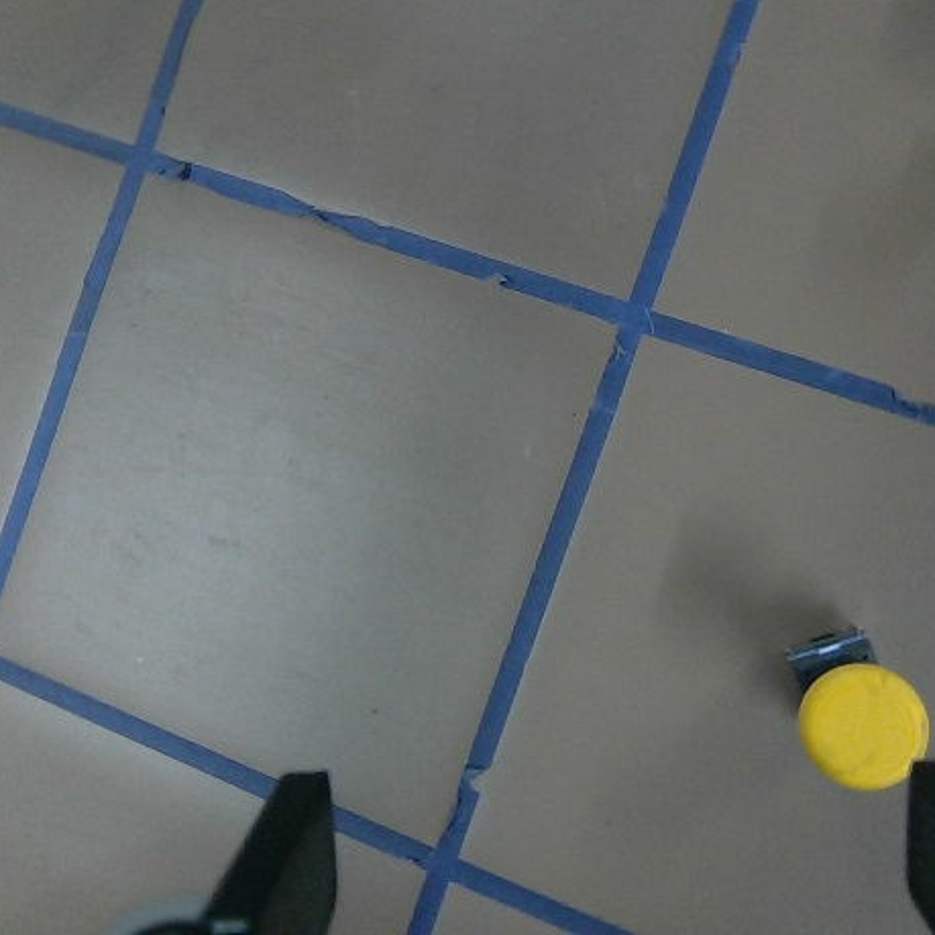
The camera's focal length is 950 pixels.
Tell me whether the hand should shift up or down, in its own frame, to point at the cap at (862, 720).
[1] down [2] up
1
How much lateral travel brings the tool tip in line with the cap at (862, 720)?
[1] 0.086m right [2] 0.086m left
1
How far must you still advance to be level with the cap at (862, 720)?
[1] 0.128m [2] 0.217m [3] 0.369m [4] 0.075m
1
